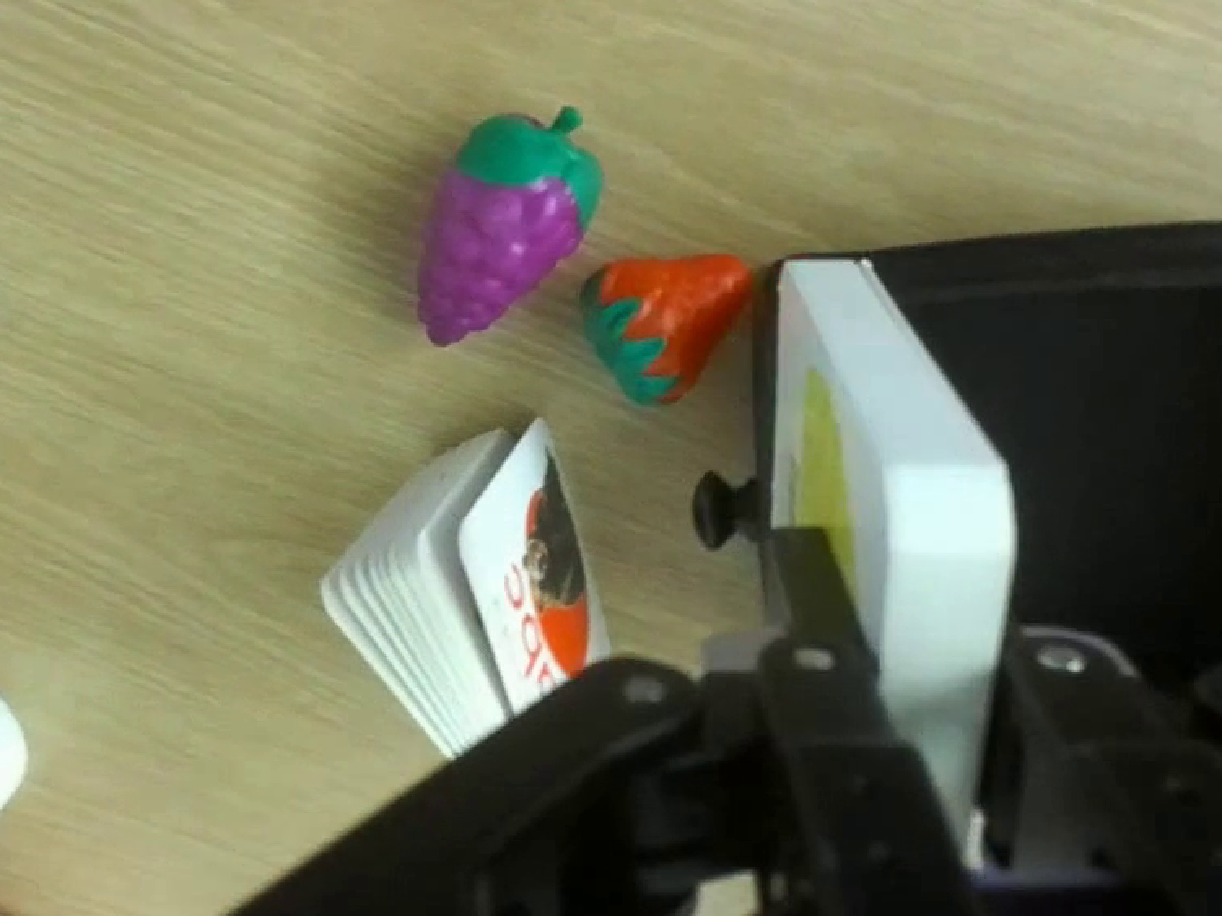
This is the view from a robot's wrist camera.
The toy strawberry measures 44 mm across.
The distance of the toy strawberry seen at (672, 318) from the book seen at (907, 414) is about 196 mm.
